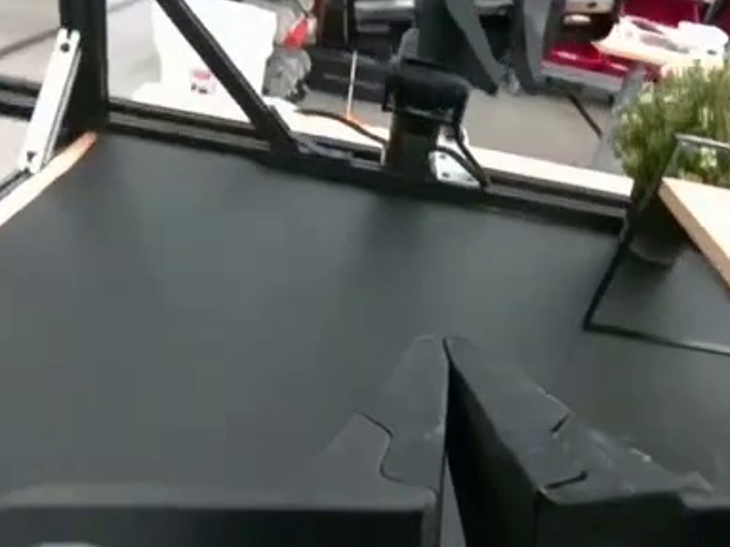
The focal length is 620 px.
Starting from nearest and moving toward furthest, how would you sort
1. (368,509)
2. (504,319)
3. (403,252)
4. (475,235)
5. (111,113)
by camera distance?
(368,509), (504,319), (403,252), (475,235), (111,113)

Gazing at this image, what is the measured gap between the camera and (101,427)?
361mm

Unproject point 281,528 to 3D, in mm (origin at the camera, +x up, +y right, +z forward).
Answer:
(-14, -5, 36)

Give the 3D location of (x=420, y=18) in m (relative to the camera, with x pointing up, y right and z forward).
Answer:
(0.164, 0.036, 0.391)

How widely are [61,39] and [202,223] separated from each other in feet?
0.83

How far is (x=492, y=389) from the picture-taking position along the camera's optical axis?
3.17 inches

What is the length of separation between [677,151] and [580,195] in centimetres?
18.8

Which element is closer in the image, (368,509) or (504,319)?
(368,509)

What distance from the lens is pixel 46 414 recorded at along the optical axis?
0.36 m

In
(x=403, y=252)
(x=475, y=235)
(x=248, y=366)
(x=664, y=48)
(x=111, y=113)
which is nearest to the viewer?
(x=248, y=366)

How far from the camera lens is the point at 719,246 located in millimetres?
366

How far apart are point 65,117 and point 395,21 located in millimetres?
413

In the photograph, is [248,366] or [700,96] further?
[700,96]

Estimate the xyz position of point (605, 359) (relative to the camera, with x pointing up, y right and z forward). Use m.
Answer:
(-0.069, 0.195, 0.498)

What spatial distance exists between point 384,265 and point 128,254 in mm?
214

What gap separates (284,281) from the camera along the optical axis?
0.51m

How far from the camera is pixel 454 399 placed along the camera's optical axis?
84 mm

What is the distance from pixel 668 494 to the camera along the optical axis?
3.7cm

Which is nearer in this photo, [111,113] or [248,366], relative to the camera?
[248,366]

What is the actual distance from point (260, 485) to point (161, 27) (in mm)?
2279

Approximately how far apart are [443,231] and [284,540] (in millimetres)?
598

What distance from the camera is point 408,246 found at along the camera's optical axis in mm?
588

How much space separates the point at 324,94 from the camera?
126.29 inches
